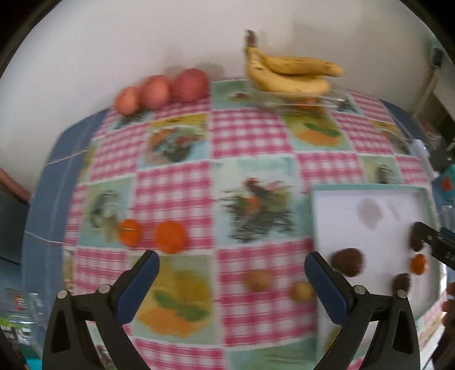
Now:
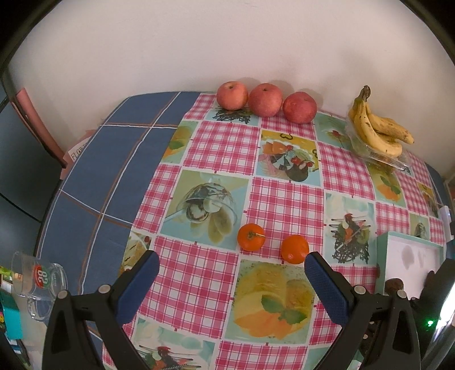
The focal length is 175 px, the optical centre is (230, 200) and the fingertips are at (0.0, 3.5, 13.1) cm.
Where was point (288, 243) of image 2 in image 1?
[159, 232]
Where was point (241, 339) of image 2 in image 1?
[148, 336]
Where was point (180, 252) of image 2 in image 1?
[90, 258]
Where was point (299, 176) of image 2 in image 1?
[182, 155]
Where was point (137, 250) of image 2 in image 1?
[68, 264]
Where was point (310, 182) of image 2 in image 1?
[196, 157]
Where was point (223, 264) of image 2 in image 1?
[117, 262]
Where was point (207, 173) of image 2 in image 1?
[104, 182]
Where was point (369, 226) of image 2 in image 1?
[288, 186]
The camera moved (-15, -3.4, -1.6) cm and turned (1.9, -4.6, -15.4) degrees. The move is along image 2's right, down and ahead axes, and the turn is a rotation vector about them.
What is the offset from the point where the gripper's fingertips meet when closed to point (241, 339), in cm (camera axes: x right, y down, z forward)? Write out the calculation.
In image 1: (148, 336)
Lens distortion: too large to triangulate
Depth by eye ≈ 17.4 cm
Right of the camera ≈ 1.4 cm
Down from the camera ≈ 18.0 cm
Offset = (right, down, depth) - fingertips = (1.4, 18.0, 17.4) - (0.0, 3.5, 13.1) = (1.4, 14.5, 4.3) cm
Between the fingers? no
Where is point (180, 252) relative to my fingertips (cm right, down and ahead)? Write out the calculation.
In image 1: (90, 258)
Lens distortion: too large to triangulate
Depth by eye ≈ 22.8 cm
Right of the camera ≈ -6.9 cm
Down from the camera ≈ 7.2 cm
Offset = (right, down, depth) - fingertips = (-6.9, 7.2, 22.8) - (0.0, 3.5, 13.1) = (-6.9, 3.7, 9.7) cm
Between the fingers? no
